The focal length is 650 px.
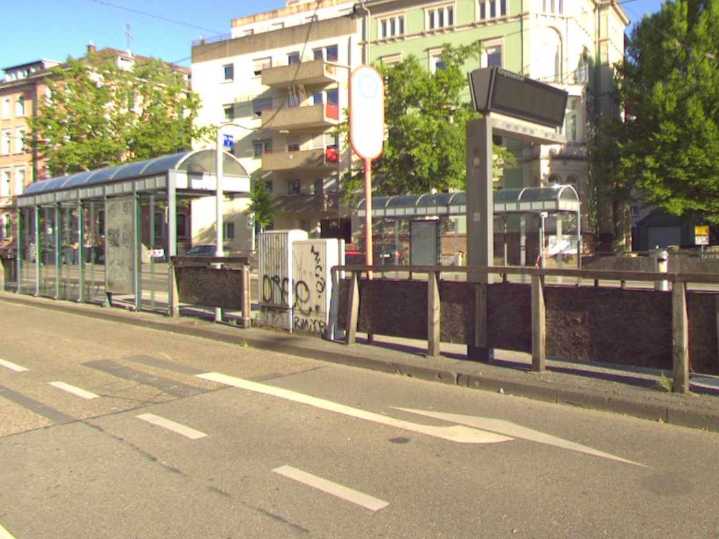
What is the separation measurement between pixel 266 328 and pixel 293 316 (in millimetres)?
740

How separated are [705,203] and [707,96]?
5.77 metres

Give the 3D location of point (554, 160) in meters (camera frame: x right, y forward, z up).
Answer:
(10.38, 33.15, 5.63)

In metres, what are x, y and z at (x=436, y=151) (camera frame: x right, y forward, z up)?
(3.64, 29.71, 5.37)

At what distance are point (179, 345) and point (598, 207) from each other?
112 feet

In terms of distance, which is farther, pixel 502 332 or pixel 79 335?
pixel 79 335

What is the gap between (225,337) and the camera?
9.70 meters

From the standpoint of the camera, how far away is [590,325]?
5968 mm

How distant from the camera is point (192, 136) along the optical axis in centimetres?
4596

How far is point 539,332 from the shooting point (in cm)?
631

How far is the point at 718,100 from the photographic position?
86.0 ft

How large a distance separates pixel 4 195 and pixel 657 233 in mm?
57796

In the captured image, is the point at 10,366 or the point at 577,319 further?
the point at 10,366

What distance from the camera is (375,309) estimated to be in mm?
8201

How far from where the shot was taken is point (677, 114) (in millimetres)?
27114

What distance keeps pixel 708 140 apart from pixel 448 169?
37.6 ft

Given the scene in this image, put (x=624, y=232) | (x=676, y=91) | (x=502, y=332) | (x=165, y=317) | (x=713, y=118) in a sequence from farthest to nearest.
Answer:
(x=624, y=232), (x=676, y=91), (x=713, y=118), (x=165, y=317), (x=502, y=332)

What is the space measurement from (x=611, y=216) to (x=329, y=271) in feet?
111

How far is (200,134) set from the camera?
4575 centimetres

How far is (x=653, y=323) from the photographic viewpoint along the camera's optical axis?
216 inches

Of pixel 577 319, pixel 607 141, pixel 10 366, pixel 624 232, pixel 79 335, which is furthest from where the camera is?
pixel 624 232

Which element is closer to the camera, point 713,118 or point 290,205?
point 713,118

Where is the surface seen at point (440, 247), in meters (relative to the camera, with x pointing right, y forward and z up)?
(2.88, 22.49, 0.76)
